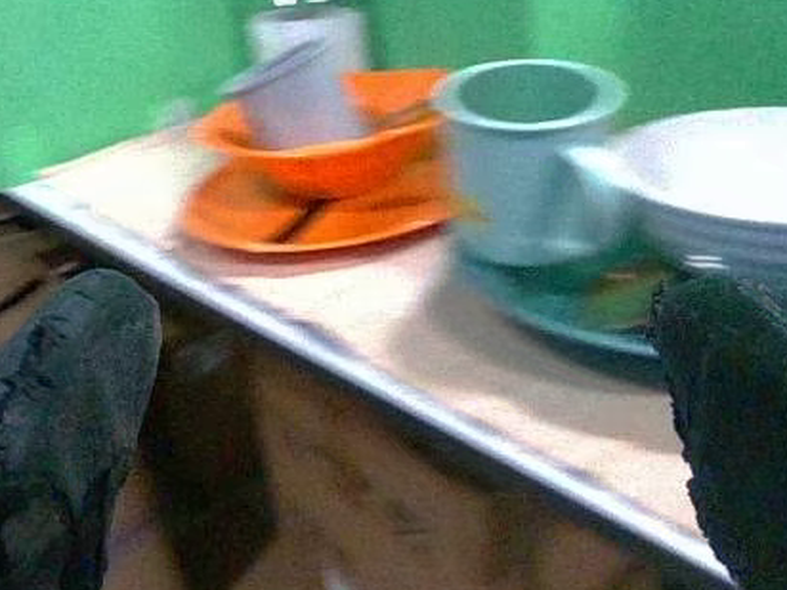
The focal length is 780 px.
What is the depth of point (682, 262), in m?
0.324
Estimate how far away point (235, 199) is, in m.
0.517
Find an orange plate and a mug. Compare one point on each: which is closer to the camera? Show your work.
Orange plate: pixel (237, 210), depth ≈ 50.2 cm
Mug: pixel (528, 210), depth ≈ 33.7 cm
Compare the depths: 33.7 < 50.2
Answer: mug
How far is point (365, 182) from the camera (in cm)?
48.6
